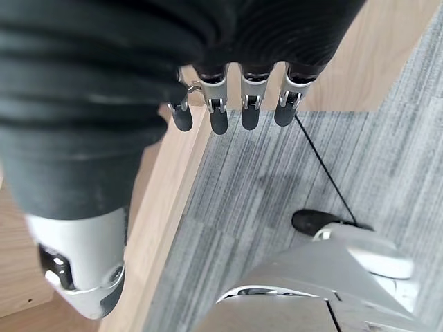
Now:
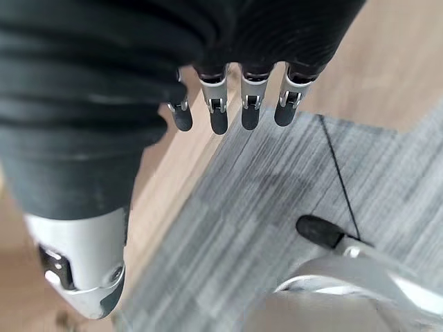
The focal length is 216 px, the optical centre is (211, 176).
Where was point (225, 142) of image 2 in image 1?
[207, 155]
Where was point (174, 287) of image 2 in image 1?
[185, 313]
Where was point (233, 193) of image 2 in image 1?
[225, 203]
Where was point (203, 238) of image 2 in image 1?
[205, 255]
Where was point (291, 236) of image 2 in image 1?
[290, 234]
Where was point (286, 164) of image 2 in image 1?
[270, 165]
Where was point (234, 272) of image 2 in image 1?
hidden
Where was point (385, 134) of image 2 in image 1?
[357, 117]
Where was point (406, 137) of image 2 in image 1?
[377, 115]
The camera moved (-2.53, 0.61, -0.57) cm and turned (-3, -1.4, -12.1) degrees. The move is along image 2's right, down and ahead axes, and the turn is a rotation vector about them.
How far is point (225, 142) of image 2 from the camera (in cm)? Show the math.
In image 1: (207, 155)
Lens distortion: small
Corrected for the turn = (207, 155) rotated by (3, 1.4, 12.1) degrees = (218, 144)
Shift in x = 218 − 225 = -7 px, too small to triangulate
Estimated depth ≈ 70.9 cm
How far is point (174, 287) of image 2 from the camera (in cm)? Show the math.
In image 1: (185, 313)
Lens distortion: small
Corrected for the turn = (185, 313) rotated by (3, 1.4, 12.1) degrees = (165, 290)
Shift in x = 165 − 174 = -9 px, too small to triangulate
Estimated depth ≈ 69.4 cm
